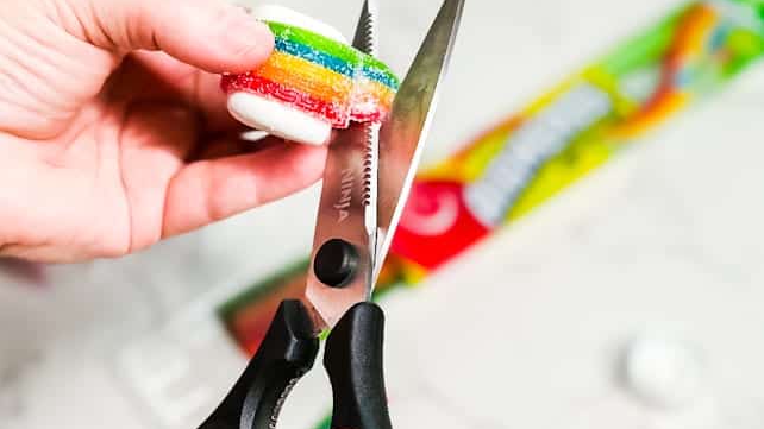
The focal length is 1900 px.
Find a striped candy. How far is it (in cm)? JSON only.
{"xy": [319, 77], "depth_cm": 54.3}
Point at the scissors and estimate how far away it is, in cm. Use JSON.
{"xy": [356, 401], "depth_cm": 49.9}
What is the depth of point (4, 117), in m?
0.593
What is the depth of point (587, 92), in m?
0.738
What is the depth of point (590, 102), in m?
0.735
